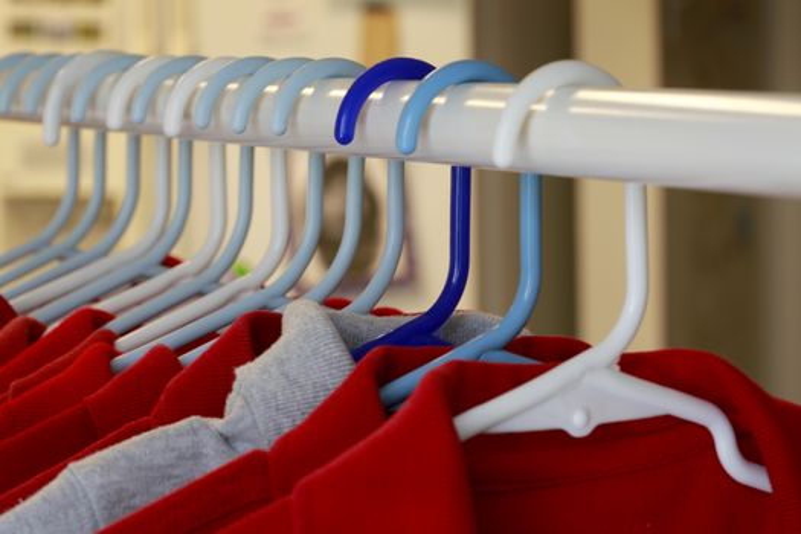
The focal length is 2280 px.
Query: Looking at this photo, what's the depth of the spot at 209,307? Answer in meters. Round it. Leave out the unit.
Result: 1.03
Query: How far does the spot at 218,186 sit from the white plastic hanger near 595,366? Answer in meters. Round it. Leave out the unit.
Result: 0.38
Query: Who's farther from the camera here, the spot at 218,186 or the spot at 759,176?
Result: spot at 218,186
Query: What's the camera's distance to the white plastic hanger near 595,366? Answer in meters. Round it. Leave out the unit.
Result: 0.80
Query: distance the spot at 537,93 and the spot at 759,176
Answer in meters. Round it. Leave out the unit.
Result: 0.10
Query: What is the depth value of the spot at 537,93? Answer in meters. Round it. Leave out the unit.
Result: 0.75
